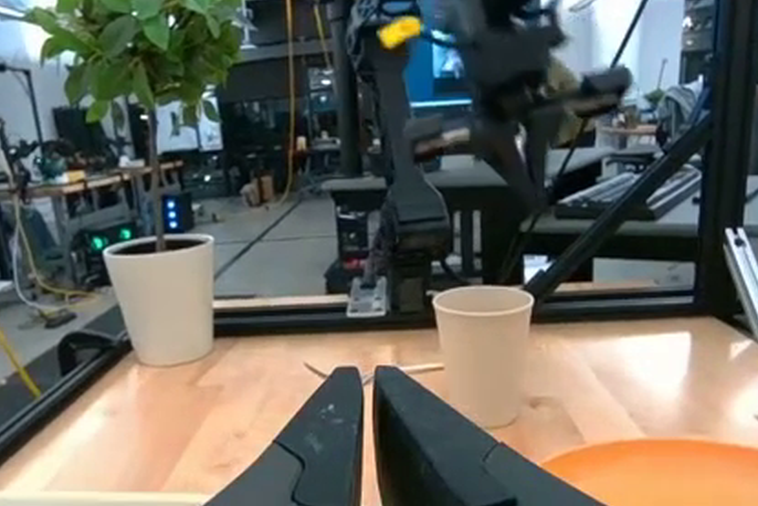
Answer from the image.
Is the cup located at x=483, y=373 found on the right side of the jaws from the camera's view? Reply YES or NO. YES
What is the projected distance from the fingertips to the cup located at x=483, y=373 along the approach direction in millimeters? Roughly is fine. 360 mm from the fingertips.
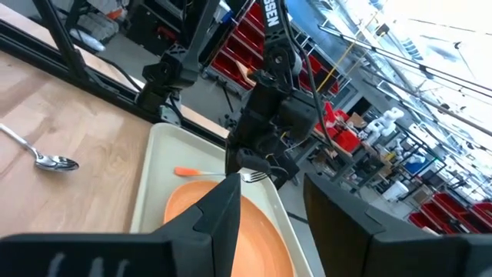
Is the fork found on the right side of the jaws from the camera's view? Reply YES or NO. NO
What is the projected distance from the fingertips to the pale tray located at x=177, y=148 along the approach direction in millimeters? Roughly is fine. 383 mm from the fingertips.
